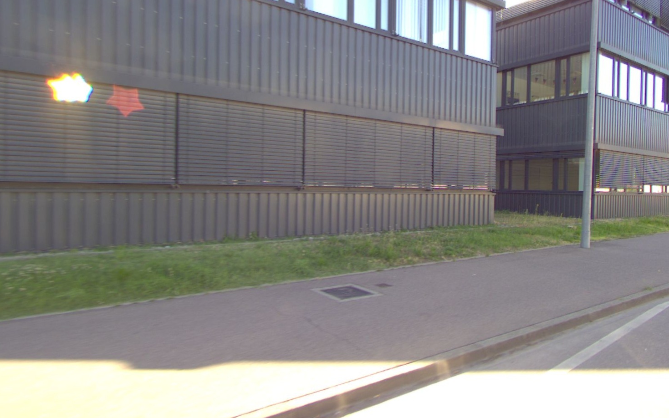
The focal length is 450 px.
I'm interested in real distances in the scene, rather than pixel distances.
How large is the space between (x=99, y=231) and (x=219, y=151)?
2302 millimetres

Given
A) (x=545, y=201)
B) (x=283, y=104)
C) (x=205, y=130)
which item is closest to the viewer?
(x=205, y=130)

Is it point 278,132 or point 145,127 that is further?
point 278,132

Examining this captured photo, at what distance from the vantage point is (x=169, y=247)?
7.46m

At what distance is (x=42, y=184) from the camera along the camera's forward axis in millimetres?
6940

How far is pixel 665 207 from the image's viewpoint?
19536 mm

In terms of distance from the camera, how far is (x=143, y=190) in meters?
7.66

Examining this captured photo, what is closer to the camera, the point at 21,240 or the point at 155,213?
the point at 21,240

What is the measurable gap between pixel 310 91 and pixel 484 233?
17.1ft

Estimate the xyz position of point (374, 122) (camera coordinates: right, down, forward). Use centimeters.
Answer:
(91, -190, 1018)

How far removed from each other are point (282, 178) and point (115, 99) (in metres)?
3.18

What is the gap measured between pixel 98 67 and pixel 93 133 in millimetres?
988

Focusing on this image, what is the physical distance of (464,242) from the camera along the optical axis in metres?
9.54

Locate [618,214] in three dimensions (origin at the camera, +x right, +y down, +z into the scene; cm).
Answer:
(1103, 22, 1706)

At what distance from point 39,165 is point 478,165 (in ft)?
32.6

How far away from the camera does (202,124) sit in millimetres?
8059

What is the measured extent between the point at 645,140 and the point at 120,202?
1970 centimetres

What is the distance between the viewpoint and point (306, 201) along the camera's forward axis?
944cm

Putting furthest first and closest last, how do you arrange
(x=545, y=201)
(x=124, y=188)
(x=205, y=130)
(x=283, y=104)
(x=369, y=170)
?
(x=545, y=201), (x=369, y=170), (x=283, y=104), (x=205, y=130), (x=124, y=188)

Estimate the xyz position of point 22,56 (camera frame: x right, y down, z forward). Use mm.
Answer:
(-4500, -2126, 6677)

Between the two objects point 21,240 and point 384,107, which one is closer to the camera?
point 21,240

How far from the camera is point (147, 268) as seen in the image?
6.10 metres

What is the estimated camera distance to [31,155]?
6.74 m
